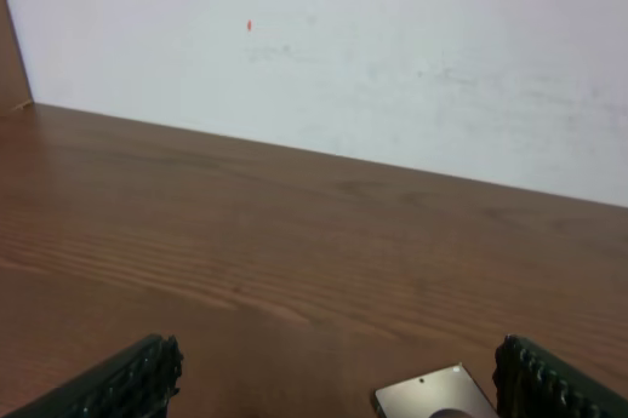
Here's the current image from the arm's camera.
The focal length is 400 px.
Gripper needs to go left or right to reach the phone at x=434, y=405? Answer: Right, I think.
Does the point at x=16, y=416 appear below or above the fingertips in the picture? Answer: In the picture, the point at x=16, y=416 is below the fingertips.
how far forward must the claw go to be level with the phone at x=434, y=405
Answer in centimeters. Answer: About 10.9 cm along the axis.
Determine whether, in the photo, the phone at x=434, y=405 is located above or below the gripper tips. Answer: In the photo, the phone at x=434, y=405 is below the gripper tips.
